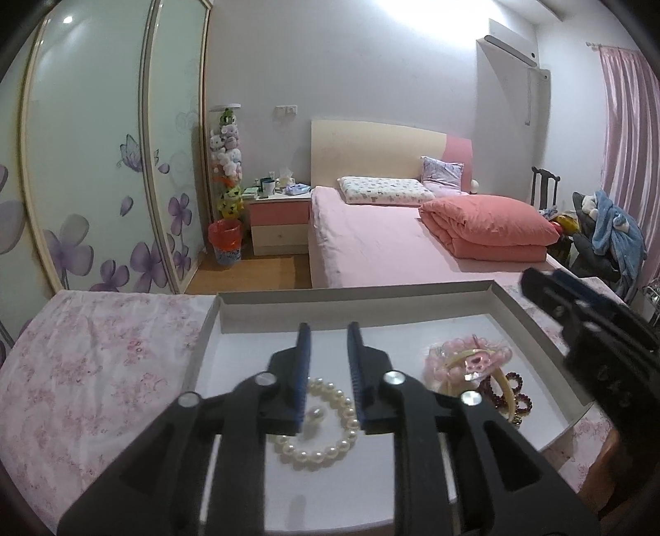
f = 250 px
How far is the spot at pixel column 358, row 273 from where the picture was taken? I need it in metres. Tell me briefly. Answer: Roughly 0.94 m.
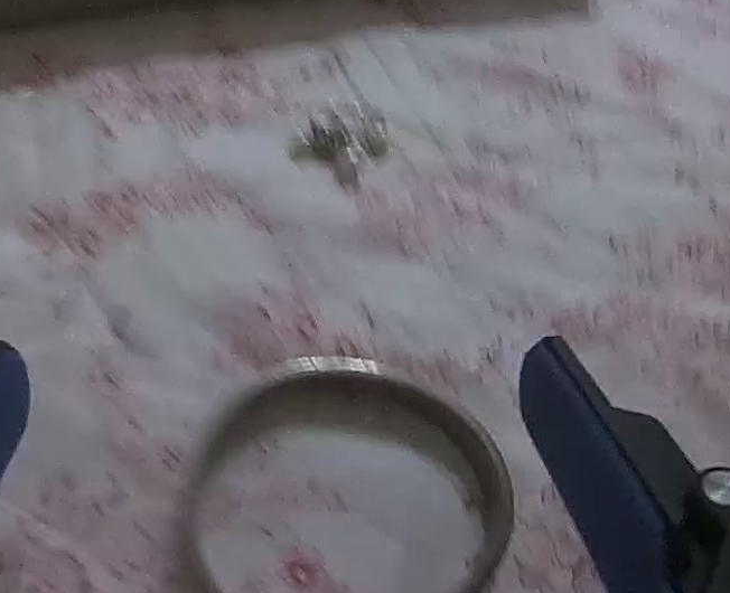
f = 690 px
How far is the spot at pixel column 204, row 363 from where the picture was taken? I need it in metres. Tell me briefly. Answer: Roughly 0.15 m.
